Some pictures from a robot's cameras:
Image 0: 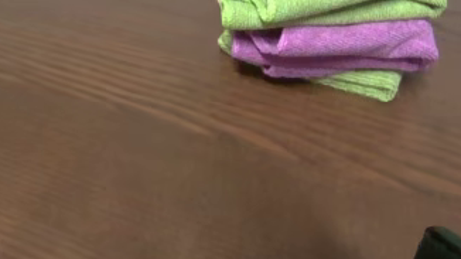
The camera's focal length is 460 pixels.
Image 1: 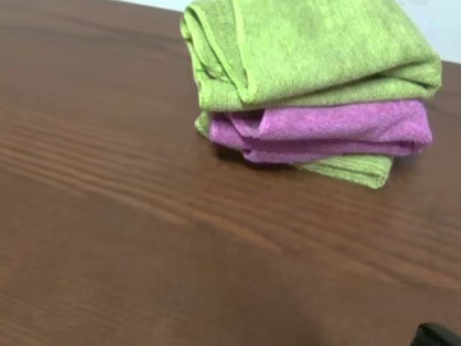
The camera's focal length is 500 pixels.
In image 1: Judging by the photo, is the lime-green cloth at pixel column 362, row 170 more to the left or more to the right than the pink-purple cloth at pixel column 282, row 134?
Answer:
Right.
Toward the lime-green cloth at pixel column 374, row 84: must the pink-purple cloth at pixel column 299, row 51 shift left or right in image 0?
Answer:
Right.
